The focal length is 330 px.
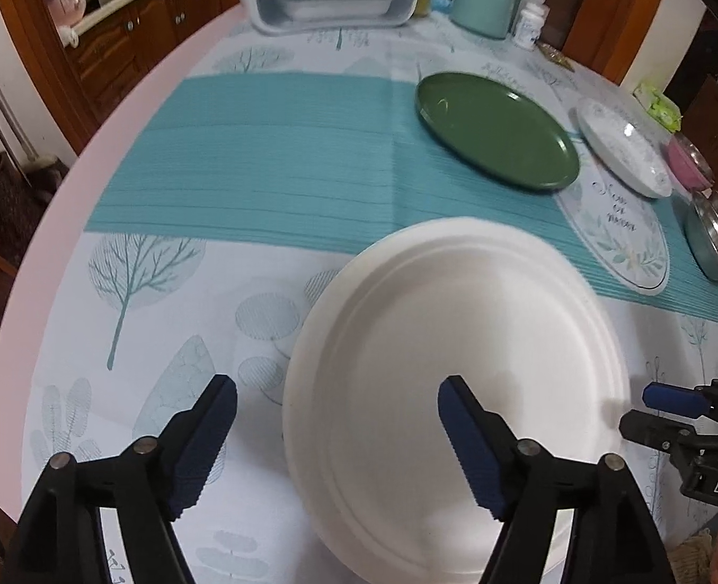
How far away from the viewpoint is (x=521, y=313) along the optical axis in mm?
196

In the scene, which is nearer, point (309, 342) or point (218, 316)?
point (309, 342)

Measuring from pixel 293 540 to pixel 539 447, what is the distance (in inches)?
5.24

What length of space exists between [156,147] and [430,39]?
16.11 inches

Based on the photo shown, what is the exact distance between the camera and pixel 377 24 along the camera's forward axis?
1.211ft

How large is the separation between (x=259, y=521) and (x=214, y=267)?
0.152 meters

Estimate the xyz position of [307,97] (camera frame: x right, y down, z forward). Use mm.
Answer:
(-47, -187, 271)

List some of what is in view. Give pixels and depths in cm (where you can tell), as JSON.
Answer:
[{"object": "white patterned plate", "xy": [622, 148]}, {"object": "dark green plate", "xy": [495, 128], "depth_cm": 27.6}, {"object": "teal canister", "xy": [487, 3]}, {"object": "pink bowl", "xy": [688, 162]}, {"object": "large white plate", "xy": [468, 318], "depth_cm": 18.8}, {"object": "small bottle", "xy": [529, 21]}]

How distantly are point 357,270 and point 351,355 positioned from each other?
0.046 m

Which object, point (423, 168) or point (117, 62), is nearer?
point (423, 168)

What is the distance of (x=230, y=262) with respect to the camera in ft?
0.630

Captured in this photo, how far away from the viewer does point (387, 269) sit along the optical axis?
0.179 m

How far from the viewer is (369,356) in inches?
6.60

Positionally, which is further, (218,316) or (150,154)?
(150,154)

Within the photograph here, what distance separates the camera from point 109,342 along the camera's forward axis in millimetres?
161

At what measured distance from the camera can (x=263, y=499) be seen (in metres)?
0.138

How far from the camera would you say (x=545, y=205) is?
244 millimetres

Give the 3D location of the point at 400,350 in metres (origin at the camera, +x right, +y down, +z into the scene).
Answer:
(0.022, 0.031, 0.173)
